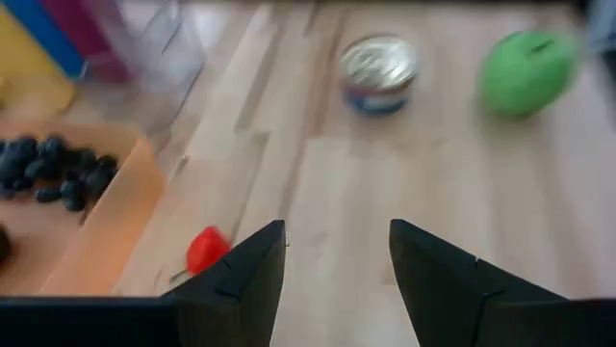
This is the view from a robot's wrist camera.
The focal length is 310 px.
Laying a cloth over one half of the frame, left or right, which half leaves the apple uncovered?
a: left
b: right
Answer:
a
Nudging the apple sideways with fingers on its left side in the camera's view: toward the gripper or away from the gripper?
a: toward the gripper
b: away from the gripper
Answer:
b
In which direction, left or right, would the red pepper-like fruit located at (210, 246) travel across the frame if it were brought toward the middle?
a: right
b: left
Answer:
a
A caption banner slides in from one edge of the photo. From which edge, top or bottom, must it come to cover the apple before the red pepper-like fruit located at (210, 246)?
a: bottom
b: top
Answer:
b
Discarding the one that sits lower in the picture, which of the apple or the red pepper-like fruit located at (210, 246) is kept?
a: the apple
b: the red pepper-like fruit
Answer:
a
